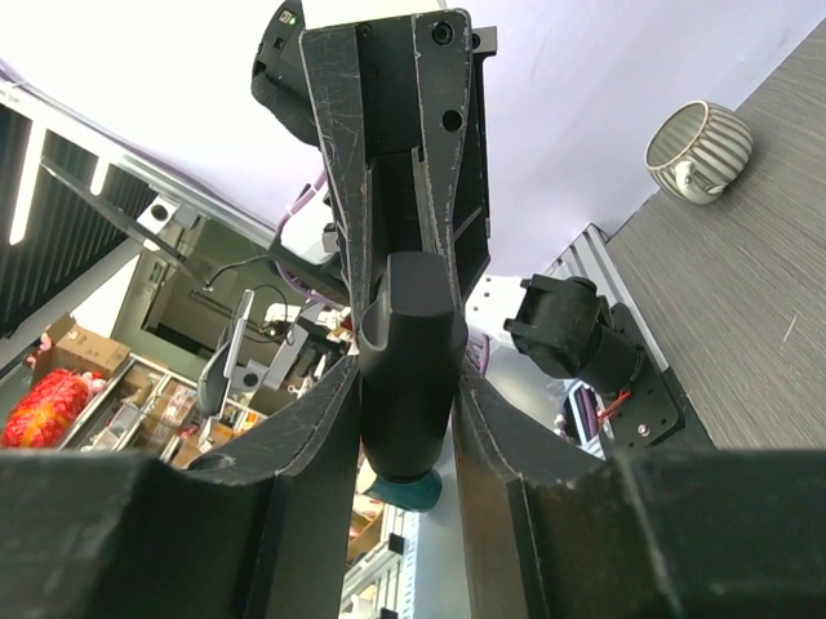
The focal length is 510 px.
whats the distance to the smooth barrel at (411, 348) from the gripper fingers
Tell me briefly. The gap between the jaw tips and the smooth barrel at (411, 348) is about 1.8 inches.
